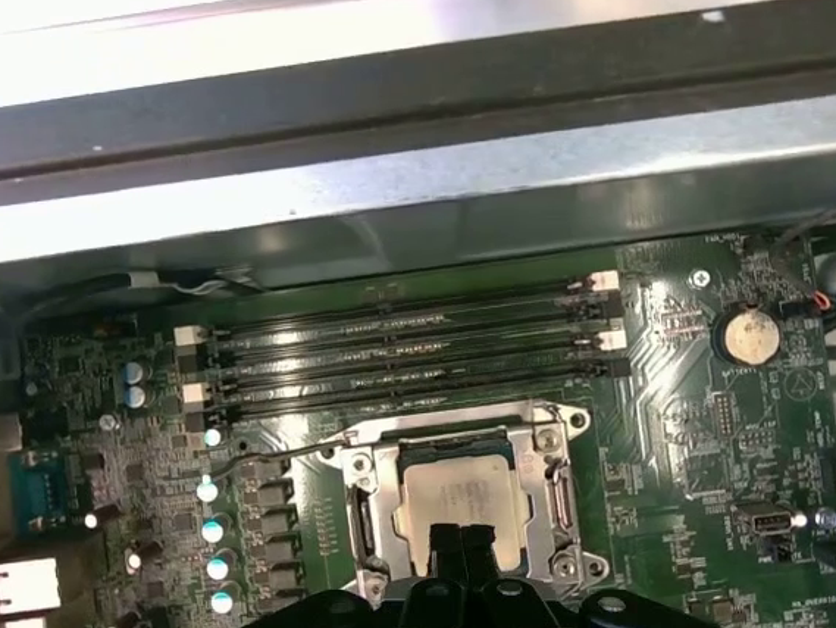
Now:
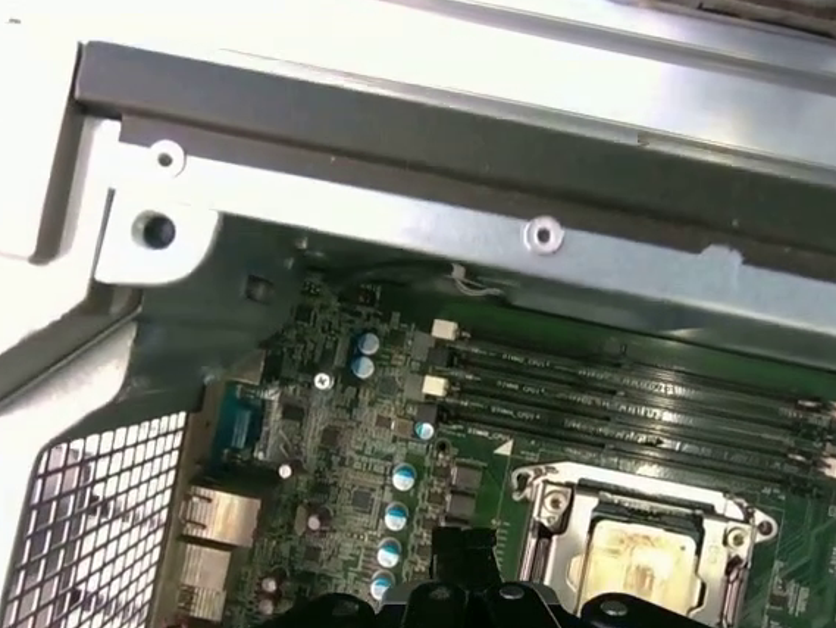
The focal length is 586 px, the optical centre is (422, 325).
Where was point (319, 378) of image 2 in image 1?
[104, 420]
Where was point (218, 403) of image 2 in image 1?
[1, 478]
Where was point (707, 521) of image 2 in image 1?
[512, 433]
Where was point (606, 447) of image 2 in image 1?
[397, 395]
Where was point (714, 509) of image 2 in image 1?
[521, 419]
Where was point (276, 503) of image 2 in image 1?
[105, 552]
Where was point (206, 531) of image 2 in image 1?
[13, 605]
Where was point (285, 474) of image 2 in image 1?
[92, 523]
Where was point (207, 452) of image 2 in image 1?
[7, 527]
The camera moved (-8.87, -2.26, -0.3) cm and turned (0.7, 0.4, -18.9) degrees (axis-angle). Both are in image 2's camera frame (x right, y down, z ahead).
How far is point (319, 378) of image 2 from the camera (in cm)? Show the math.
In image 1: (104, 420)
Lens distortion: small
Without the rotation = (104, 420) rotated by (-0.7, -0.4, 18.9) degrees = (84, 318)
Shift in x = 84 − 319 = -235 px
Pixels from centre = 84 − 422 = -338 px
Depth = (focal length × move right − pixels from centre × move ahead) ÷ shift = (586 × (-8.87) − (-338) × (-0.3)) ÷ (-235) = (-5197.82 − 101.4) ÷ (-235) = -5299.22 ÷ (-235) = 22.5 cm
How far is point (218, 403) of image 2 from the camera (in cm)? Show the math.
In image 1: (1, 478)
Lens distortion: small
Without the rotation = (1, 478) rotated by (-0.7, -0.4, 18.9) degrees = (-34, 340)
Shift in x = -34 − 218 = -252 px
Pixels from centre = -34 − 422 = -456 px
Depth = (focal length × move right − pixels from centre × move ahead) ÷ shift = (586 × (-8.87) − (-456) × (-0.3)) ÷ (-252) = (-5197.82 − 136.8) ÷ (-252) = -5334.62 ÷ (-252) = 21.2 cm
